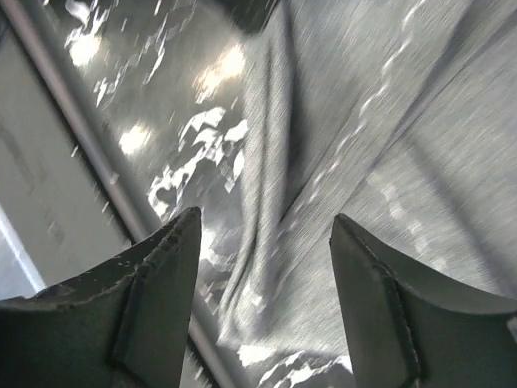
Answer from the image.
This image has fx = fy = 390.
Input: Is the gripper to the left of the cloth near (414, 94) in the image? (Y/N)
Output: Y
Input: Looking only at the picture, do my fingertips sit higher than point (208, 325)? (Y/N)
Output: Y
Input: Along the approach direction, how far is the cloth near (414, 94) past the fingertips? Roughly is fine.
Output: Roughly 7 cm
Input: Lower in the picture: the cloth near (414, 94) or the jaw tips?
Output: The jaw tips
